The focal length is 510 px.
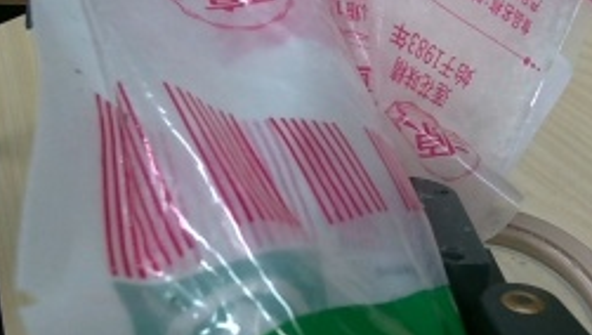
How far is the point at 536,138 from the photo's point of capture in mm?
270

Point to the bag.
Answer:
(246, 213)

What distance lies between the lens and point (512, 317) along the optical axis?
0.064 m

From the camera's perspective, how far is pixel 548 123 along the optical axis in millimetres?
275

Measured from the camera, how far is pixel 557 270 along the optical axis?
129 millimetres

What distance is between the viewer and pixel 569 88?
288 mm

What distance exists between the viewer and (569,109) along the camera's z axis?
0.912 feet

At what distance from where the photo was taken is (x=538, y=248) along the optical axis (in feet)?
0.409
